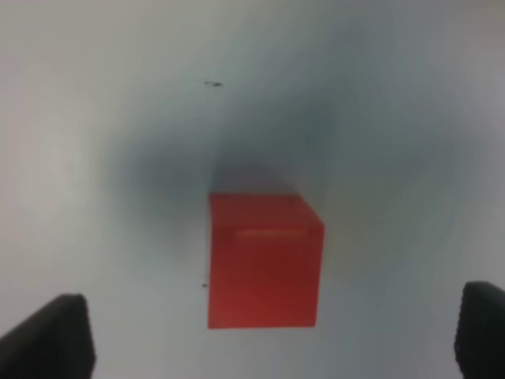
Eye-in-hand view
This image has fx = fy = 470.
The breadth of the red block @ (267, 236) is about 1.6 in.
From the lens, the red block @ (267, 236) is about 6.7 in away.
